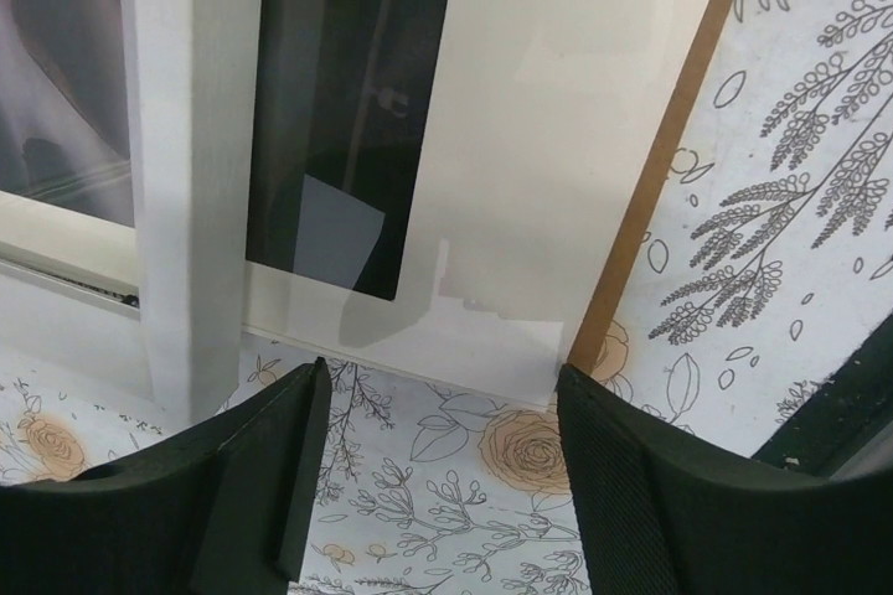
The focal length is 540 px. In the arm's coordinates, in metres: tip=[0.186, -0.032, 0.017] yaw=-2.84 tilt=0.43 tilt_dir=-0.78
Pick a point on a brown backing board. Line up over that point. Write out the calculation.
Brown backing board: pixel (604, 304)
Going straight down, the gripper lands at: (444, 360)
Gap right in the image ≈ 0.042 m
Gap up in the image ≈ 0.020 m
Image right, in the arm's axes = (cos(yaw), sin(yaw)) = (cos(-2.84), sin(-2.84)) = (-0.955, -0.297)
Image up, in the arm's axes = (-sin(yaw), cos(yaw)) = (0.297, -0.955)
Move = gap right · image right + gap up · image up = 0.042 · (-0.955, -0.297) + 0.020 · (0.297, -0.955) = (-0.034, -0.032) m
New position = tip + move = (0.186, -0.032) + (-0.034, -0.032) = (0.152, -0.064) m
Distance to move = √((-0.034)² + (-0.032)²) = 0.047 m
Lined up before moving (within 0.02 m)? 0.047 ≥ 0.02, so no
